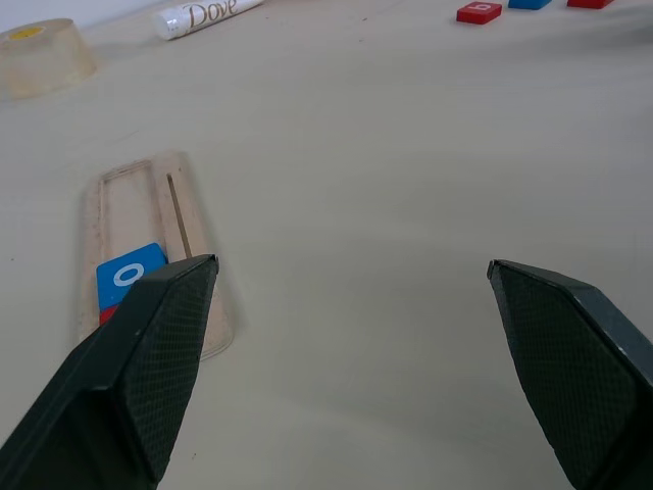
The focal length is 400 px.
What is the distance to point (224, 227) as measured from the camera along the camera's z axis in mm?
227

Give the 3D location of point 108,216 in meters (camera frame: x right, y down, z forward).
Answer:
(-0.136, -0.020, 0.247)

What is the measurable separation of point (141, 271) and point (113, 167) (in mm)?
137

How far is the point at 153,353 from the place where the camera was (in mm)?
66

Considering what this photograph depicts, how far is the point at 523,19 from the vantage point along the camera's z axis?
400 mm

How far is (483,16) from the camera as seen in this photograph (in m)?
0.400

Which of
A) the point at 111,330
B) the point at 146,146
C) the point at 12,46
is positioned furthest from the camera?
the point at 12,46

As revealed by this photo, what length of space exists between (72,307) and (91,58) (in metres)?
0.432

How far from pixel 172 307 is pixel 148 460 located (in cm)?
2.5

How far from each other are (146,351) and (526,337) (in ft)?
0.247

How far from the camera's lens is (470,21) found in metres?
0.411

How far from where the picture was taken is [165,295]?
71 millimetres

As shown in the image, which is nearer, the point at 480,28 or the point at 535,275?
the point at 535,275

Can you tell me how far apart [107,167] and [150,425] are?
11.09 inches

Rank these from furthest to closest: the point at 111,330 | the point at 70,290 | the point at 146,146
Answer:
1. the point at 146,146
2. the point at 70,290
3. the point at 111,330

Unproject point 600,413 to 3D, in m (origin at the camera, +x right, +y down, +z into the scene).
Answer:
(0.043, 0.026, 0.063)

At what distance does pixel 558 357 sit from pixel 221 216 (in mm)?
195

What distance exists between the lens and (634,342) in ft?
0.205

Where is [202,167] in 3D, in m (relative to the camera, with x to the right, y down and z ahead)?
(-0.086, -0.056, 0.276)

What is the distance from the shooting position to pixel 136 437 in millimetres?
61

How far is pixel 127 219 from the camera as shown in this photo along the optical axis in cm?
24.1

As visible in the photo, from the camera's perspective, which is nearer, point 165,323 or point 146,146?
point 165,323

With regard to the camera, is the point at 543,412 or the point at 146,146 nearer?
the point at 543,412
